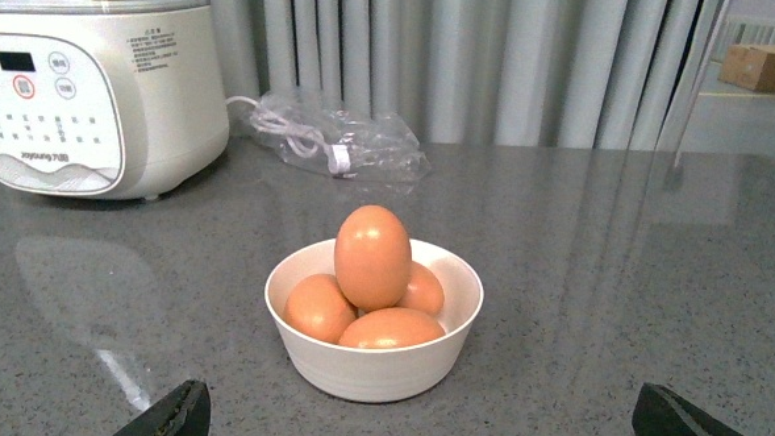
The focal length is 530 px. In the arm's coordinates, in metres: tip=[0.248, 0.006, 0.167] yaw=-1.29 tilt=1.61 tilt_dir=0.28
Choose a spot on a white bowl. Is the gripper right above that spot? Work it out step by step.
White bowl: pixel (373, 354)
Spot straight below the gripper: below the image
Offset right in the image: about -0.010 m
Offset up in the image: about 0.118 m
Image right, in the arm's axes = (cos(yaw), sin(yaw)) = (cos(-1.29), sin(-1.29)) = (0.277, -0.961)
Image up, in the arm's axes = (-sin(yaw), cos(yaw)) = (0.961, 0.277)
Move = offset right * image right + offset up * image up = -0.010 * (0.277, -0.961) + 0.118 * (0.961, 0.277) = (0.111, 0.042) m
New position = tip + move = (0.248, 0.006) + (0.111, 0.042) = (0.359, 0.048) m
Length of the move = sqrt(0.111^2 + 0.042^2) = 0.119 m
Lined up (within 0.02 m)? 0.119 >= 0.02, so no
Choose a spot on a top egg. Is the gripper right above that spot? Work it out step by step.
Top egg: pixel (373, 256)
Spot straight below the gripper: below the image
Offset right in the image: about -0.010 m
Offset up in the image: about 0.165 m
Image right, in the arm's axes = (cos(yaw), sin(yaw)) = (cos(-1.29), sin(-1.29)) = (0.277, -0.961)
Image up, in the arm's axes = (-sin(yaw), cos(yaw)) = (0.961, 0.277)
Move = offset right * image right + offset up * image up = -0.010 * (0.277, -0.961) + 0.165 * (0.961, 0.277) = (0.156, 0.055) m
New position = tip + move = (0.248, 0.006) + (0.156, 0.055) = (0.404, 0.061) m
Length of the move = sqrt(0.156^2 + 0.055^2) = 0.165 m
Lined up (within 0.02 m)? 0.165 >= 0.02, so no
